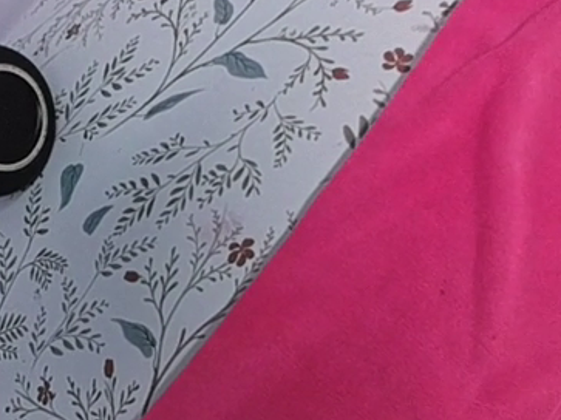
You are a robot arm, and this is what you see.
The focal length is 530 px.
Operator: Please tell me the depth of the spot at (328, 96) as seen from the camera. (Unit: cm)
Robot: 27.2 centimetres
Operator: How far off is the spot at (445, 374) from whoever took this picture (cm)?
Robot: 19.8 centimetres
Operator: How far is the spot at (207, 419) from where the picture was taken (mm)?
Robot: 224 millimetres
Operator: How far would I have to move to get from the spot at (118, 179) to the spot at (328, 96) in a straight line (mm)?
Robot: 130 millimetres
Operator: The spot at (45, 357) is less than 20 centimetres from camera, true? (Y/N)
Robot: N
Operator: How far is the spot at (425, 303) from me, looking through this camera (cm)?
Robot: 21.2 centimetres
